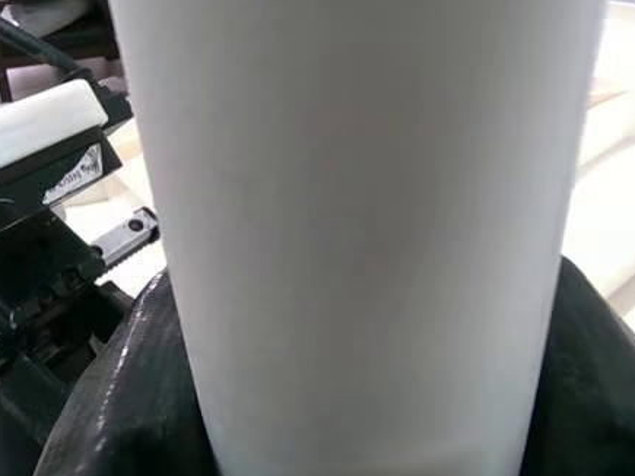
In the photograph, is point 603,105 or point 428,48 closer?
point 428,48

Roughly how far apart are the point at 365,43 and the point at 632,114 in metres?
0.363

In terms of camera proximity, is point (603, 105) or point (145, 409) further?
point (603, 105)

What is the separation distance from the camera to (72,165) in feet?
0.508

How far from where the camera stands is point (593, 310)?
65 millimetres

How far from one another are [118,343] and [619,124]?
0.355 m

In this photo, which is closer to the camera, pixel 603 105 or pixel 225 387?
pixel 225 387

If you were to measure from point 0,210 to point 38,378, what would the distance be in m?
0.062

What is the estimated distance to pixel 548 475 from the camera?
0.062 metres

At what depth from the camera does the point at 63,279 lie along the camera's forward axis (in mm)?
186

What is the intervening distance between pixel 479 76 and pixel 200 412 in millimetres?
42

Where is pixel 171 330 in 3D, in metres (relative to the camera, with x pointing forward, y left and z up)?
(0.065, 0.016, -0.010)

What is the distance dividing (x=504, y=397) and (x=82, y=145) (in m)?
0.133

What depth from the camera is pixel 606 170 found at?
308 mm

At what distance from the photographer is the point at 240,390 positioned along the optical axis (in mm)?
55

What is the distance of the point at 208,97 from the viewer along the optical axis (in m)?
0.049

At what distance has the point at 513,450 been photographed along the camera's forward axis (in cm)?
6.1

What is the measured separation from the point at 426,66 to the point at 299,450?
1.43 inches

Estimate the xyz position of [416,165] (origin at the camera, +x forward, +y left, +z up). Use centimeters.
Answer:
(5.0, -0.8, 0.6)

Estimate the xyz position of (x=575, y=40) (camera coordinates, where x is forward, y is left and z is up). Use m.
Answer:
(0.049, -0.022, 0.017)

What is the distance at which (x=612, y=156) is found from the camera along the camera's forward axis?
1.055 ft
